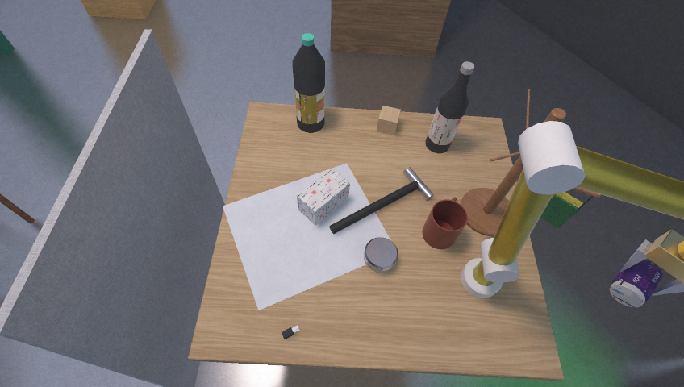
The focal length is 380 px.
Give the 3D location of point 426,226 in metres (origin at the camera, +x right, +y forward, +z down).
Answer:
(0.217, 0.992, 0.086)

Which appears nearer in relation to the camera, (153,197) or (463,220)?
(463,220)

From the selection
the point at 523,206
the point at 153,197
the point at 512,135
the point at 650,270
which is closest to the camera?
the point at 523,206

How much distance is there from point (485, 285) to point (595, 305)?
1314 mm

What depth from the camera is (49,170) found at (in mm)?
2121

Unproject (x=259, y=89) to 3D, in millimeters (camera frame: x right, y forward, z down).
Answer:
(-543, 2530, -687)

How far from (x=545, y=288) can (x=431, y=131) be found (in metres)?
1.228

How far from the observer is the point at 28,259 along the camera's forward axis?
0.700 meters

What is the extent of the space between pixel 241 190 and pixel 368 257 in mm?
406

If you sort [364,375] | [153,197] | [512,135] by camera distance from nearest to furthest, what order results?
[153,197] → [364,375] → [512,135]

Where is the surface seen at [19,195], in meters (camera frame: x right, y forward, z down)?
(-1.699, 2.029, 0.011)

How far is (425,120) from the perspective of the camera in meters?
1.255

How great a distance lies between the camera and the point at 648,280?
0.863m

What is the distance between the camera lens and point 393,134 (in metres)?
1.210

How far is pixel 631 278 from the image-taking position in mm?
870

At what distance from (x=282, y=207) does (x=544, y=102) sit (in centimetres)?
224.4

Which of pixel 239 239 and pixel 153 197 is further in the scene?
pixel 153 197

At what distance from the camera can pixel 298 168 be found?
1.131 metres

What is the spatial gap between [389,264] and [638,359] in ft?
5.074

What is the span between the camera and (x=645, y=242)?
0.831m

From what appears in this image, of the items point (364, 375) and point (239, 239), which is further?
point (364, 375)

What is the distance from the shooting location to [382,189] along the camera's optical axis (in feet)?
3.618

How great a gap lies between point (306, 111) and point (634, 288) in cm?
91.8
